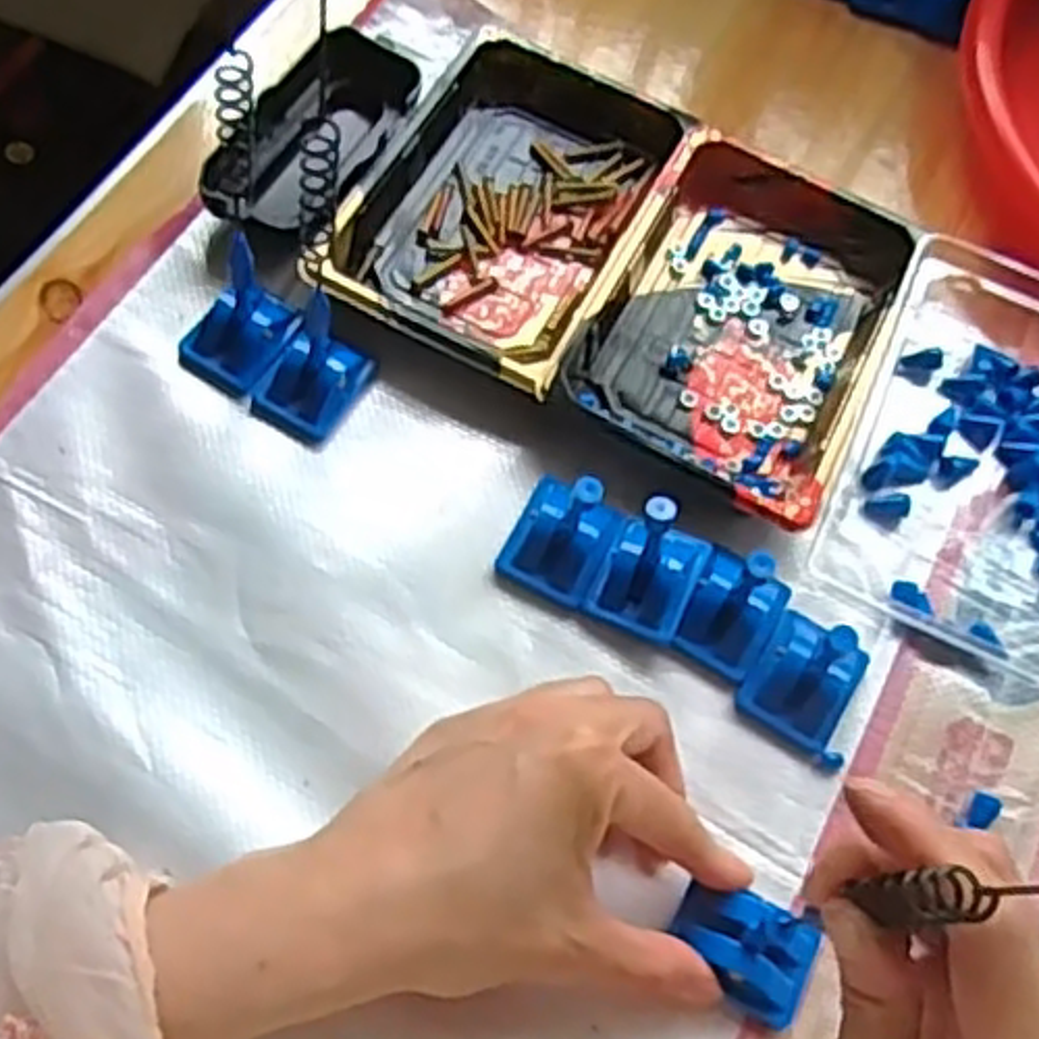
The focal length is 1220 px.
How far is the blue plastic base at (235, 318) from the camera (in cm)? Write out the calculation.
Edges: (246, 234), (183, 366)
Actual span: about 5.6 cm
Span in the image = sqrt((246 - 183)^2 + (366 - 234)^2) = 146 px
Depth = focal length * actual span / span in the image = 1220 * 5.6 / 146 = 46.8 cm
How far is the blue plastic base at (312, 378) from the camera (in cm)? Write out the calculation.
Edges: (327, 295), (255, 416)
Actual span: about 5.3 cm
Span in the image = sqrt((327 - 255)^2 + (416 - 295)^2) = 141 px
Depth = focal length * actual span / span in the image = 1220 * 5.3 / 141 = 45.9 cm
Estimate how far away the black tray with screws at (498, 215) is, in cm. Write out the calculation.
Edges: (572, 65), (419, 342)
Actual span: about 13.1 cm
Span in the image = sqrt((572 - 419)^2 + (342 - 65)^2) = 316 px
Depth = focal length * actual span / span in the image = 1220 * 13.1 / 316 = 50.6 cm
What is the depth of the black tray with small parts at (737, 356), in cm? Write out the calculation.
Edges: (811, 178), (676, 464)
Actual span: about 12.6 cm
Span in the image = sqrt((811 - 676)^2 + (464 - 178)^2) = 316 px
Depth = focal length * actual span / span in the image = 1220 * 12.6 / 316 = 48.6 cm
